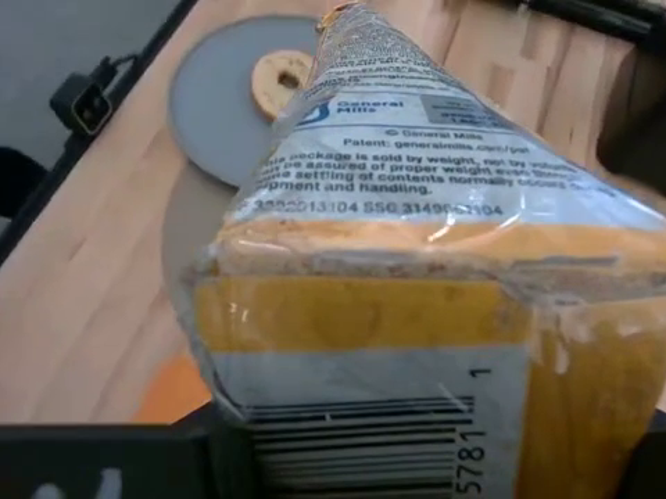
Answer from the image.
1. I want to know how far the spot at (397, 161) is from the camera. A rough figure will do.
It's about 6 centimeters away.
2. Find the distance between the spot at (56, 402) and the camera. A rough figure will do.
41 centimeters or so.
3. Can you see whether the spot at (611, 441) or the spot at (397, 82) is farther from the camera?
The spot at (397, 82), by depth.
4. What's the camera depth reading for the spot at (246, 104)? A rough figure will do.
Depth: 53 centimeters.
